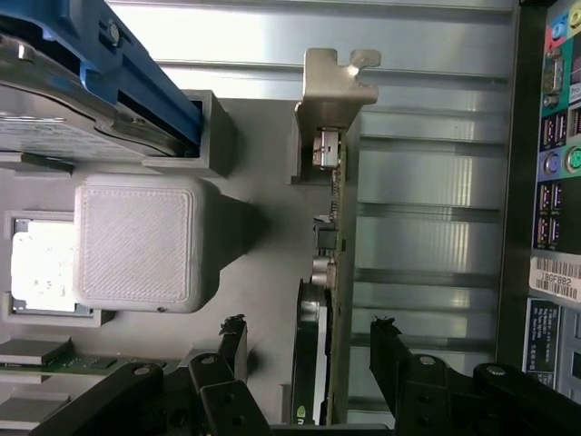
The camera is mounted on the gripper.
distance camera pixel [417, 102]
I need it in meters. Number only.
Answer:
0.214
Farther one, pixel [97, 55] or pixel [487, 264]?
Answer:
pixel [487, 264]
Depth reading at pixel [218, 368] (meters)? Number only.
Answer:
0.098
